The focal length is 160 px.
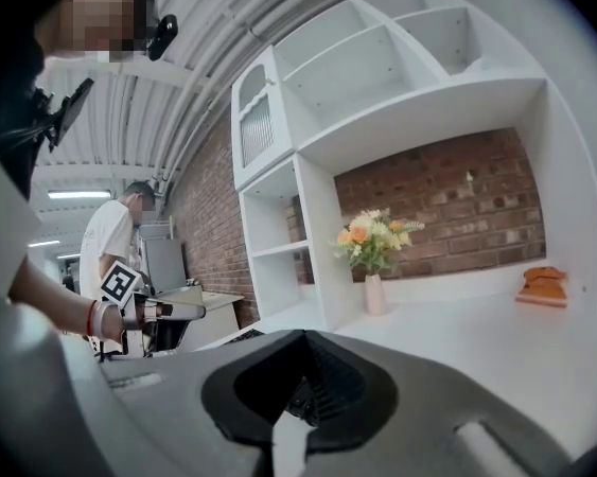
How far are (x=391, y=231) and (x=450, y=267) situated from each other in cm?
30.0

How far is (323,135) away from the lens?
1.221ft

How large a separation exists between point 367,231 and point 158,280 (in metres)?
2.549

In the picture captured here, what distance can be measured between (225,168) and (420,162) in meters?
1.417

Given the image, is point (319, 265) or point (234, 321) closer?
point (319, 265)

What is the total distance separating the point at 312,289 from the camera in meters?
0.691

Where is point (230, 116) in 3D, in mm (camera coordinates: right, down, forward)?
(-651, -1172, 1291)

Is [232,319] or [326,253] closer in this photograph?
[326,253]

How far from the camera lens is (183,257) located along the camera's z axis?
2194 mm

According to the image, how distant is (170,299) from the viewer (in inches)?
31.97

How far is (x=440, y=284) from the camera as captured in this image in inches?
15.13

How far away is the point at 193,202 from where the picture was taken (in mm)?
1829

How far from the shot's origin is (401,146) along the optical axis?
42.7 cm

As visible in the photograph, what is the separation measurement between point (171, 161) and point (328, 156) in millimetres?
2628

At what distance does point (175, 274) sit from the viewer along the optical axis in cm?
195.7

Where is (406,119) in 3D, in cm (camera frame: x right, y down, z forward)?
(26.3, -30.4, 30.5)

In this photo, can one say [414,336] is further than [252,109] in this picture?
No
